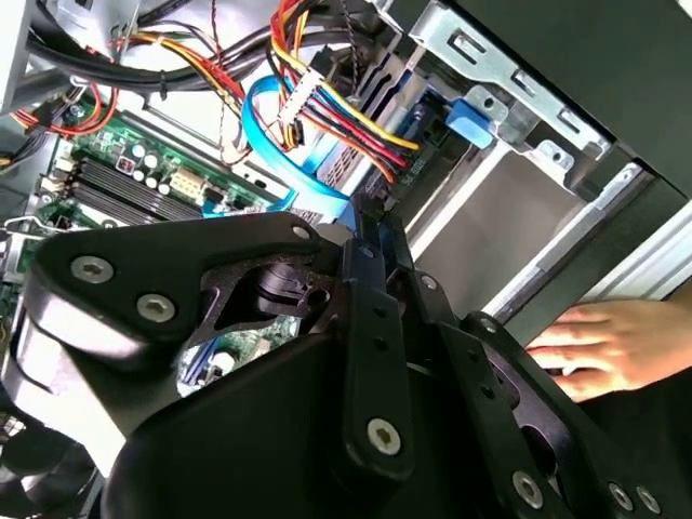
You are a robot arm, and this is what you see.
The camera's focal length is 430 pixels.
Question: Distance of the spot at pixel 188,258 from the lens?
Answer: Around 8 cm.

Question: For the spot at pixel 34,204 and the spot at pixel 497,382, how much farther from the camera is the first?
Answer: The spot at pixel 34,204 is 22 cm farther back.

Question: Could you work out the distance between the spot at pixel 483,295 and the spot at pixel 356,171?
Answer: 9 cm or so.

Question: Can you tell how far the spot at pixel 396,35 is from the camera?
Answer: It's roughly 23 cm from the lens.

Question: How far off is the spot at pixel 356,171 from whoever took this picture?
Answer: Roughly 17 cm from the viewpoint.

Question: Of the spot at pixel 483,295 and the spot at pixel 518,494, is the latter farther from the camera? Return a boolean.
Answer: False

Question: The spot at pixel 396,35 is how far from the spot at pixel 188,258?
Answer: Roughly 20 cm in a straight line.

